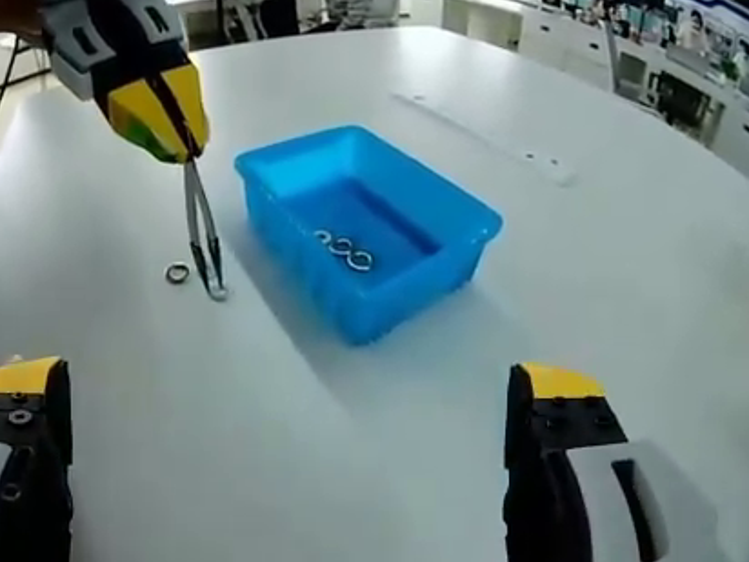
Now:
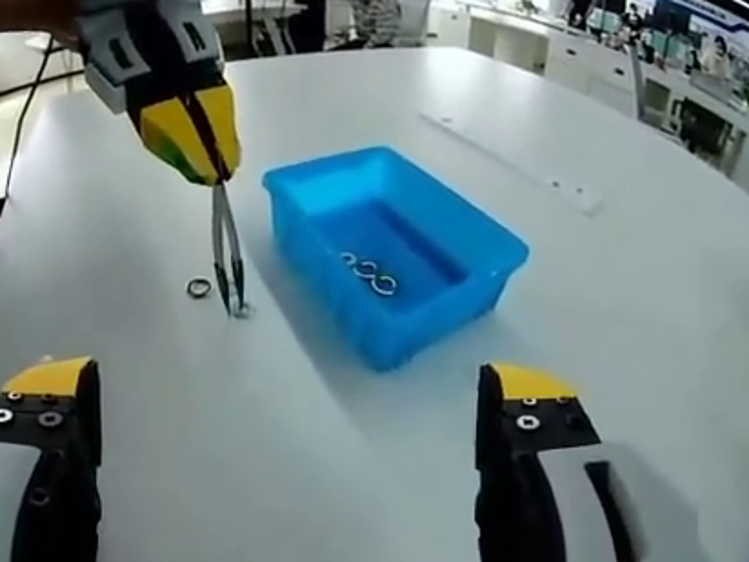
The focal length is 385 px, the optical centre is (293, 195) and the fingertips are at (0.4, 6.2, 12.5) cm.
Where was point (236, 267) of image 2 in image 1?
[213, 245]
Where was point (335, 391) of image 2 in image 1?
[315, 368]
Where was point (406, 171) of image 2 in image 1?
[378, 149]
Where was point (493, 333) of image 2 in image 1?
[471, 305]
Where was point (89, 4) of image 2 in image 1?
out of view
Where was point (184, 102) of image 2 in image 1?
[151, 84]
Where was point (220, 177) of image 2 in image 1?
[191, 154]
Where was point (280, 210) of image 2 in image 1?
[253, 192]
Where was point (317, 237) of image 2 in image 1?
[290, 217]
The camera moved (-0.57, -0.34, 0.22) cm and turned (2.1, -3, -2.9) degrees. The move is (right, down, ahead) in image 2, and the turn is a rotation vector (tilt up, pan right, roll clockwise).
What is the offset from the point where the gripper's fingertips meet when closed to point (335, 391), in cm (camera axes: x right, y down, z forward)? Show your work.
In image 1: (315, 368)
Lens distortion: too large to triangulate
Depth by eye ≈ 19.4 cm
Right of the camera ≈ 2.4 cm
Down from the camera ≈ 10.9 cm
Offset = (right, down, depth) - fingertips = (2.4, 10.9, 19.4) - (0.4, 6.2, 12.5) = (2.0, 4.7, 6.9) cm
Between the fingers? no
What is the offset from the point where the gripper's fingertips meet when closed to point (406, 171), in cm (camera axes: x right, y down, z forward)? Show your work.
In image 1: (378, 149)
Lens distortion: small
With the camera's turn undone = (378, 149) rotated by (-2.1, 3, 2.9) degrees = (401, 168)
Disparity in x = 401 - 406 = -5 px, too small to triangulate
Depth by eye ≈ 31.3 cm
Right of the camera ≈ 9.5 cm
Down from the camera ≈ -2.0 cm
Offset = (right, down, depth) - fingertips = (9.5, -2.0, 31.3) - (0.4, 6.2, 12.5) = (9.1, -8.2, 18.8) cm
Between the fingers? no
